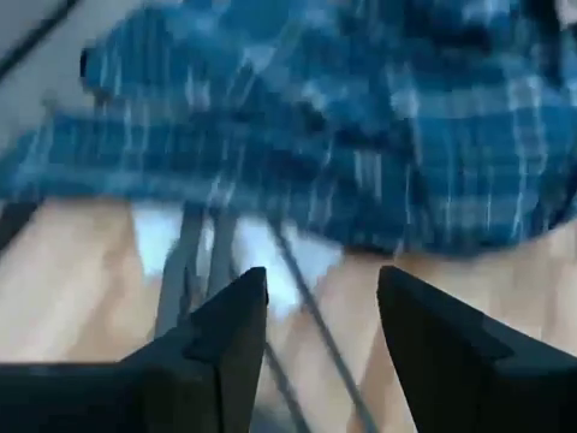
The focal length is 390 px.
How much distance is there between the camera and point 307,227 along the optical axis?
464mm

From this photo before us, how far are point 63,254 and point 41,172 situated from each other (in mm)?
113

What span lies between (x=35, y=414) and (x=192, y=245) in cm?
41.7

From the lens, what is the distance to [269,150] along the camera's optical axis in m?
0.467

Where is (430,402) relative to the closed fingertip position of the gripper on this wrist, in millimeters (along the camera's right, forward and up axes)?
(17, -34, -17)

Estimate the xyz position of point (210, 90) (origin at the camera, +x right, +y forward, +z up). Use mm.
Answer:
(-99, 500, 161)

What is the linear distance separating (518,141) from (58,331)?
51.7cm

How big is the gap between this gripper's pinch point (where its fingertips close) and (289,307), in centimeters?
32.2

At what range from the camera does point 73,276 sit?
415mm

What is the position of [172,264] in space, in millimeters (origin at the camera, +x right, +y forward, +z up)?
(-127, 428, -52)

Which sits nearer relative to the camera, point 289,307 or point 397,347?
point 397,347

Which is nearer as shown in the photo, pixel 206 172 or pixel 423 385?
pixel 423 385

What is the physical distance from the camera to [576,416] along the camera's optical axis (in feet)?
0.139

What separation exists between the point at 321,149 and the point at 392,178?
0.088 meters

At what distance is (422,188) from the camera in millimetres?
417

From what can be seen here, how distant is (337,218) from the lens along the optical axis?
0.457 metres

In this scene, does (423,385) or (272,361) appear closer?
(423,385)

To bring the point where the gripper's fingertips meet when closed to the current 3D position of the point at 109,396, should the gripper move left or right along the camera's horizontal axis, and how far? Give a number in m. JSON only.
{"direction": "left", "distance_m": 0.027}

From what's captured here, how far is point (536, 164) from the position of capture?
403 mm

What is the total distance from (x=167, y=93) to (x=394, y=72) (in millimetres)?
288

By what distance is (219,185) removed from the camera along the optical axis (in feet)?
1.563

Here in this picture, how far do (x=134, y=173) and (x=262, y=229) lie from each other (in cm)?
17.1

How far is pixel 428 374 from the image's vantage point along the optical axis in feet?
0.250

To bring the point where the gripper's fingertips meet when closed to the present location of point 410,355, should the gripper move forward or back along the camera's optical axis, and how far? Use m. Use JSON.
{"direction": "back", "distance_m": 0.025}

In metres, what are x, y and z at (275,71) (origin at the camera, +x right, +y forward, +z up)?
(-0.016, 0.493, 0.183)
